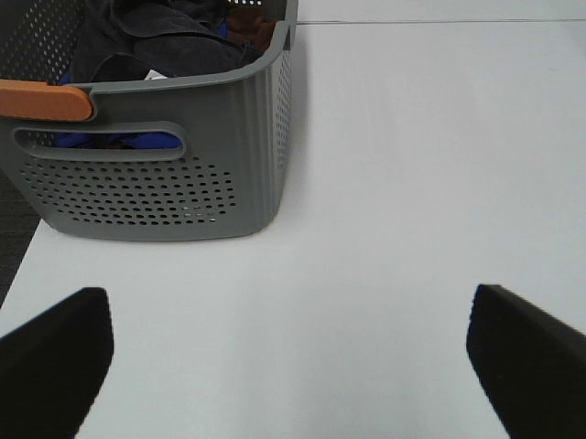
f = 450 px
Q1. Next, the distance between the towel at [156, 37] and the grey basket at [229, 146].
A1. I'd say 225 mm.

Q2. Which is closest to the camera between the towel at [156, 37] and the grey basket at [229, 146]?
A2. The grey basket is nearer.

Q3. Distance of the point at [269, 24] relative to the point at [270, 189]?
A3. About 289 mm apart.

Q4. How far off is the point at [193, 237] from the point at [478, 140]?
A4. Best guess: 335 mm.

